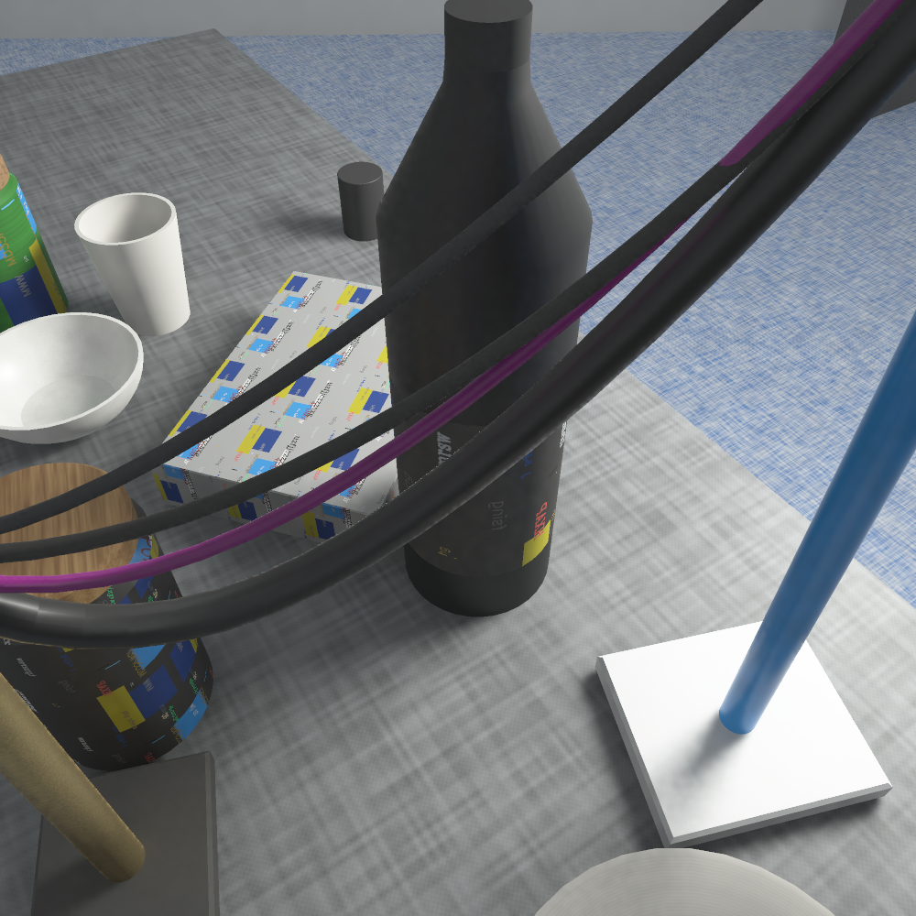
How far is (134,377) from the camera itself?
56.0 centimetres

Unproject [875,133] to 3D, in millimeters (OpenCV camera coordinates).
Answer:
(1311, -1021, 2611)

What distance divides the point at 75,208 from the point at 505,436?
713 millimetres

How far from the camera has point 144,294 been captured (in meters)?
0.620

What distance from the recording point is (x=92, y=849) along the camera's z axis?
33.8cm

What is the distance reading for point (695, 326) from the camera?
1951 millimetres

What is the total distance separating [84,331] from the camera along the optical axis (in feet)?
2.011

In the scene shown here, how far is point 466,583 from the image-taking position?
455 millimetres

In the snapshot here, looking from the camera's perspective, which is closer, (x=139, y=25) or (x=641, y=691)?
(x=641, y=691)

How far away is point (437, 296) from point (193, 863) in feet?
0.899

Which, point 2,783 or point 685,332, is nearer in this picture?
point 2,783

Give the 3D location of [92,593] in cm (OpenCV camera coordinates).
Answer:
(-14.4, 5.3, 32.7)

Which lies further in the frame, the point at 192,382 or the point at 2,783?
the point at 192,382

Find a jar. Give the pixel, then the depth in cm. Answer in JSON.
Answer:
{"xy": [101, 686], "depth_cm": 35.8}

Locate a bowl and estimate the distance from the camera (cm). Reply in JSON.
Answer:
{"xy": [66, 376], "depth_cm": 61.5}

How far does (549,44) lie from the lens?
3.105m

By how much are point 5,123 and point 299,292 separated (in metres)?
0.528

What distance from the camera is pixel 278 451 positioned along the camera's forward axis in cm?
51.2

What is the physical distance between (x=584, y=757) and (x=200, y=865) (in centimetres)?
18.9
